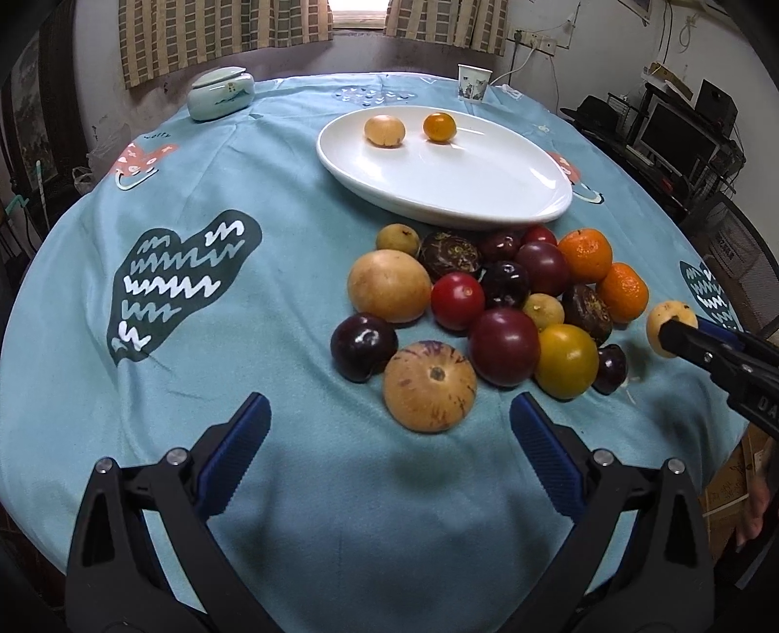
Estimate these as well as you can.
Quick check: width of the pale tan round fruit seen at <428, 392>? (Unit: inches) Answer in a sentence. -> Width-wise, the pale tan round fruit seen at <428, 392> comes in at 1.6 inches.
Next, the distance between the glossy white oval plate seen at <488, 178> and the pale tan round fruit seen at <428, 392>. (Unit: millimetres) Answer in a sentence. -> Measured point to point, the glossy white oval plate seen at <488, 178> and the pale tan round fruit seen at <428, 392> are 245 millimetres apart.
